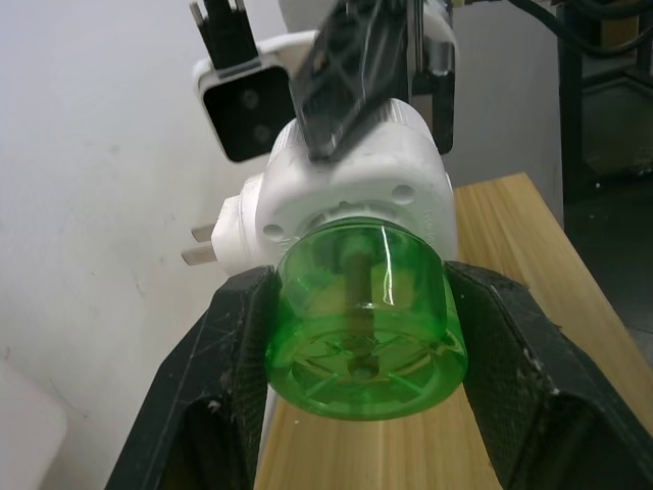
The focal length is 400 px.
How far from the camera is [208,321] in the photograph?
7.1 cm

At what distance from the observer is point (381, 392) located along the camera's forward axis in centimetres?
8.9

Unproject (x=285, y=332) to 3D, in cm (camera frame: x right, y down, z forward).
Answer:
(-0.8, 1.8, 8.0)

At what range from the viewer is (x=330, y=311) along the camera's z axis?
0.077m

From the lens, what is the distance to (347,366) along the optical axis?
85 mm

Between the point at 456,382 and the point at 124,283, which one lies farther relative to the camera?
the point at 124,283

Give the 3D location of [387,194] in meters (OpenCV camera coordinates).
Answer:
(0.015, -0.012, 0.099)

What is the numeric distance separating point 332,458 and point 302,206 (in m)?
0.277

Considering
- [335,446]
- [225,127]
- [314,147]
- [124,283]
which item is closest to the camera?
[314,147]

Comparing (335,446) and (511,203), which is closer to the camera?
(335,446)

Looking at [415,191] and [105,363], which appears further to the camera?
[105,363]

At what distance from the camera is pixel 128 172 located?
275 millimetres

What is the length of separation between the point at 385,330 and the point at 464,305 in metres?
0.019

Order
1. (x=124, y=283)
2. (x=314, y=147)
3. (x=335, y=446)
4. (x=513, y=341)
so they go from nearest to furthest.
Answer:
1. (x=513, y=341)
2. (x=314, y=147)
3. (x=124, y=283)
4. (x=335, y=446)

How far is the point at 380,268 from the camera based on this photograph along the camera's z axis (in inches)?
3.26

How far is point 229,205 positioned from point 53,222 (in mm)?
146

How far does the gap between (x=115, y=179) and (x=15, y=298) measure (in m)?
0.101

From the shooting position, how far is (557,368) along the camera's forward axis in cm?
5.9

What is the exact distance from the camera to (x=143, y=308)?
0.849 feet

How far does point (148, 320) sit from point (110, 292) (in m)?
0.032

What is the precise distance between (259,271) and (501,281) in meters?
0.051

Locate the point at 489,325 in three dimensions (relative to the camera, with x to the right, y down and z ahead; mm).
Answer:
(30, 15, 73)

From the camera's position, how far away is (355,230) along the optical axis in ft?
0.292
